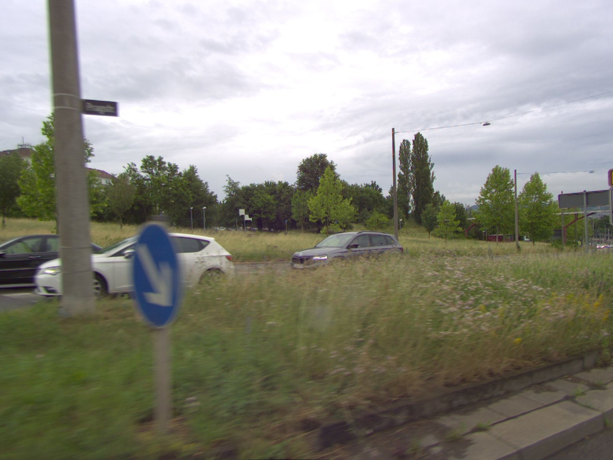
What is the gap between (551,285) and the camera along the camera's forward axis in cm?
721

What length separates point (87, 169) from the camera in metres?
21.3

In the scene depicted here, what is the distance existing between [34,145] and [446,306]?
24.3 m

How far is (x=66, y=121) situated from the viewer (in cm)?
485

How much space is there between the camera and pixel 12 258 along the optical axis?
907cm

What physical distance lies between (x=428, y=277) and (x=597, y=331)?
202 cm

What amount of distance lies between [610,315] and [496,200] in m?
55.4

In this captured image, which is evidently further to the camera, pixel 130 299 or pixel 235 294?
pixel 130 299

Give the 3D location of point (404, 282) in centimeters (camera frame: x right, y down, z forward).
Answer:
(137, 71, 538)

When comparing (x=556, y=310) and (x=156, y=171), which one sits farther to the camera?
(x=156, y=171)

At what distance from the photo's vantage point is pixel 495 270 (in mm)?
7354

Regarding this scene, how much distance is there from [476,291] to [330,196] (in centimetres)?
2854

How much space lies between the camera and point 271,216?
239 ft

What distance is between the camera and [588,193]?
1620 cm

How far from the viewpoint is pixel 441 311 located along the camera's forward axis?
4214 millimetres

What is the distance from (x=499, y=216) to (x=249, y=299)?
58297mm

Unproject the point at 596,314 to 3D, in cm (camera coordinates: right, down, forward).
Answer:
(366, 103, 496)

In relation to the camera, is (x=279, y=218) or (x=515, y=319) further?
(x=279, y=218)

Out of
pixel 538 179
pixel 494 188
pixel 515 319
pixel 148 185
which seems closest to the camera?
pixel 515 319

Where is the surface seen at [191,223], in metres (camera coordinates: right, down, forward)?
(-19.32, -1.06, 62.20)

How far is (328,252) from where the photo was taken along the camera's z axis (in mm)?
11490

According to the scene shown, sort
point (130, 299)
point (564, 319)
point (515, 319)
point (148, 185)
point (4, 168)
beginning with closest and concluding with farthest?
point (564, 319), point (515, 319), point (130, 299), point (4, 168), point (148, 185)

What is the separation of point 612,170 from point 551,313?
224 inches
